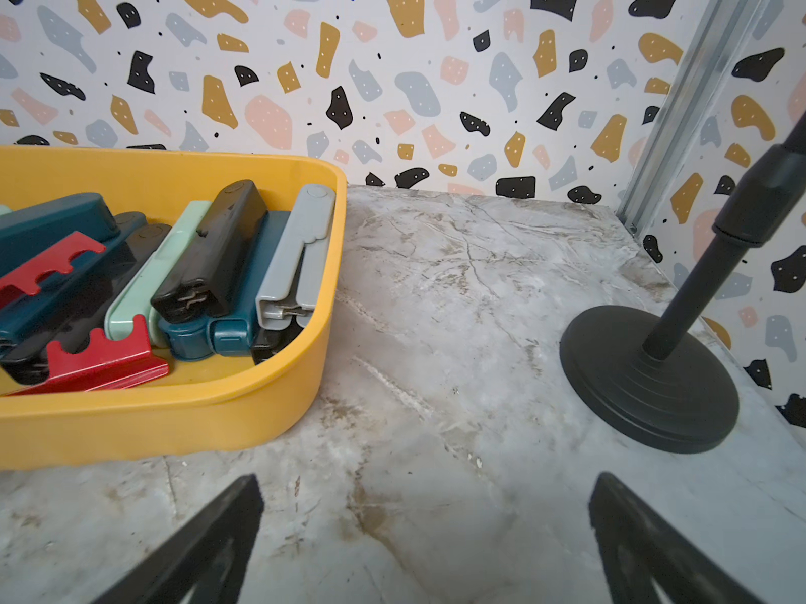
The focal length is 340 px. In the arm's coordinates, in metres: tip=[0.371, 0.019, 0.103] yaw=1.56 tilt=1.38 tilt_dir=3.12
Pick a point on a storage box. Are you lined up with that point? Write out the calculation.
Storage box: pixel (134, 424)
Where the gripper would land if it went straight down: (413, 593)
Error right in the picture ≈ -0.127 m
Error up in the picture ≈ 0.041 m
Picture right, in the arm's axes = (cos(yaw), sin(yaw)) = (cos(1.56), sin(1.56)) = (0.011, 1.000)
Picture up, in the arm's axes = (-sin(yaw), cos(yaw)) = (-1.000, 0.011)
Move = error right * picture right + error up * picture up = -0.127 * (0.011, 1.000) + 0.041 * (-1.000, 0.011) = (-0.042, -0.127) m
New position = tip + move = (0.371, 0.019) + (-0.042, -0.127) = (0.329, -0.108) m
Distance to move = sqrt((-0.042)^2 + (-0.127)^2) = 0.134 m
Lined up (within 0.02 m)? 0.134 >= 0.02, so no
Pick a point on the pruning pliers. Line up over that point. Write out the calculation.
Pruning pliers: pixel (212, 251)
Where the gripper would land if it went straight down: (413, 593)
Error right in the picture ≈ -0.141 m
Error up in the picture ≈ 0.146 m
Picture right, in the arm's axes = (cos(yaw), sin(yaw)) = (cos(1.56), sin(1.56)) = (0.011, 1.000)
Picture up, in the arm's axes = (-sin(yaw), cos(yaw)) = (-1.000, 0.011)
Move = error right * picture right + error up * picture up = -0.141 * (0.011, 1.000) + 0.146 * (-1.000, 0.011) = (-0.148, -0.139) m
New position = tip + move = (0.371, 0.019) + (-0.148, -0.139) = (0.223, -0.120) m
Distance to move = sqrt((-0.148)^2 + (-0.139)^2) = 0.203 m
Lined up before the move (within 0.02 m)? 0.203 >= 0.02, so no
